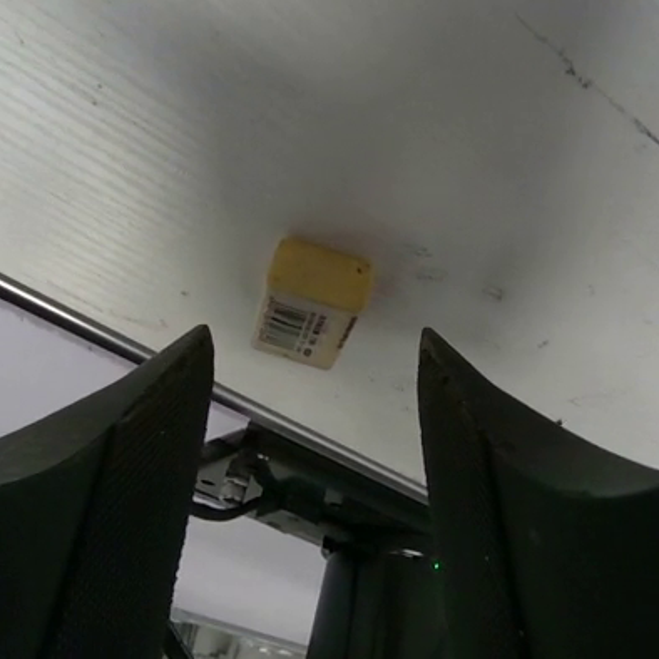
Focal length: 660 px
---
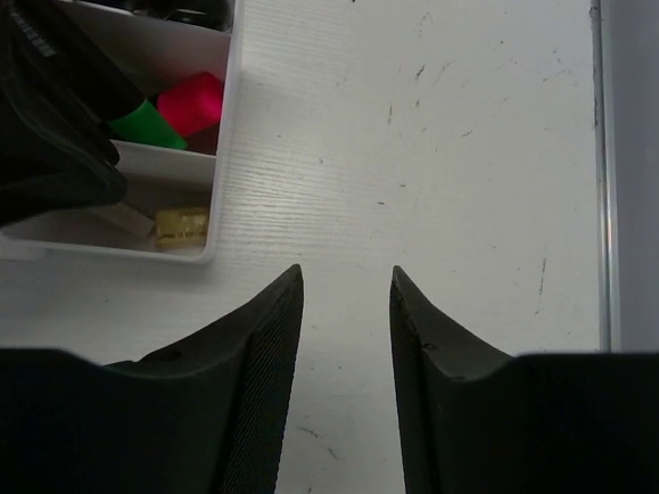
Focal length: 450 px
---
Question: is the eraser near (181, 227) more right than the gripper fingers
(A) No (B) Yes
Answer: (A) No

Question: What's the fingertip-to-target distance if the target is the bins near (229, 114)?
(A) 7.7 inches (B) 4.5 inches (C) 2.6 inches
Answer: (B) 4.5 inches

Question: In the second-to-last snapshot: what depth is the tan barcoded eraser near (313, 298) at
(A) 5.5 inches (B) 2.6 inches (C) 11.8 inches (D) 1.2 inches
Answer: (A) 5.5 inches

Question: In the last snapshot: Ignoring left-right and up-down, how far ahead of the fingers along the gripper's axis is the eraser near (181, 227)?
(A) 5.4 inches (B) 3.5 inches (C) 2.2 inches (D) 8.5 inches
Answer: (B) 3.5 inches

